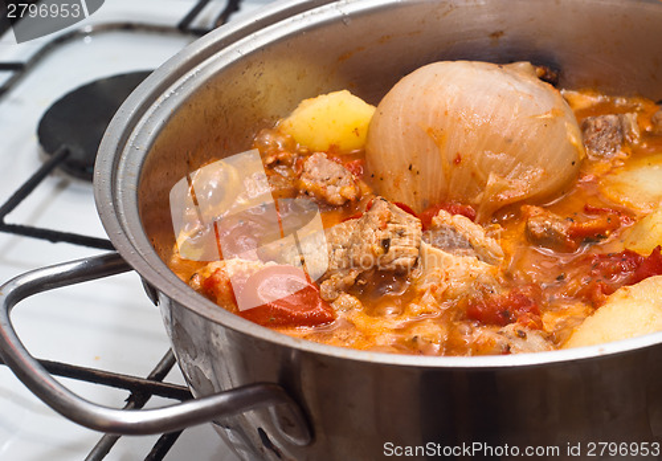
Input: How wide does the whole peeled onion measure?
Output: My estimate is 75 millimetres.
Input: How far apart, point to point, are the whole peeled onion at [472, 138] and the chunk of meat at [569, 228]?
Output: Best guess: 46 millimetres.
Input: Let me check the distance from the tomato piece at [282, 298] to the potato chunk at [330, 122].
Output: About 98 millimetres, straight-line.
